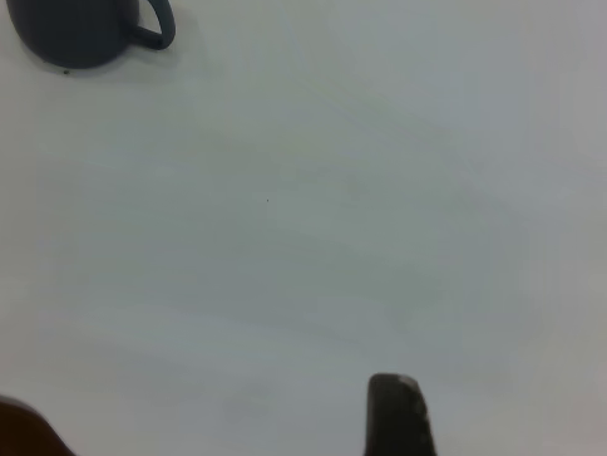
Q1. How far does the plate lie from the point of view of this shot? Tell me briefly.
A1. I'd need a view that shows the plate, and this one doesn't.

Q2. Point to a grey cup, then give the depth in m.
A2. (70, 0), 0.504 m

